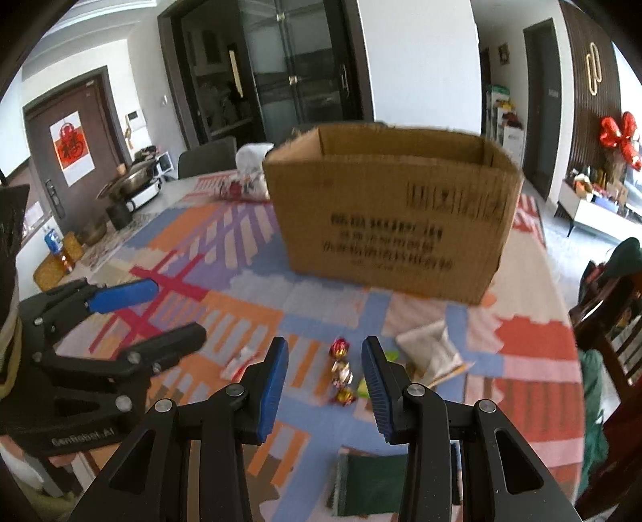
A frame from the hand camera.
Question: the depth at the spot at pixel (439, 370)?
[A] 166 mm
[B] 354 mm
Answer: A

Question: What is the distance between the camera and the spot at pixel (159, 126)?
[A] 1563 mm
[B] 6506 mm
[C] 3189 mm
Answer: A

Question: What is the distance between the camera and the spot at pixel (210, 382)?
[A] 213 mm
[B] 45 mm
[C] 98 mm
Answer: A

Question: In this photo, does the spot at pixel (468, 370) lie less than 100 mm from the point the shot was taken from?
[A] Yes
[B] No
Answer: B

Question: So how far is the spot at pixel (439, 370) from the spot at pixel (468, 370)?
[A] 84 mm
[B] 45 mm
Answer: B

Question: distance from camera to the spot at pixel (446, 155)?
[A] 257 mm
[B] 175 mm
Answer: A

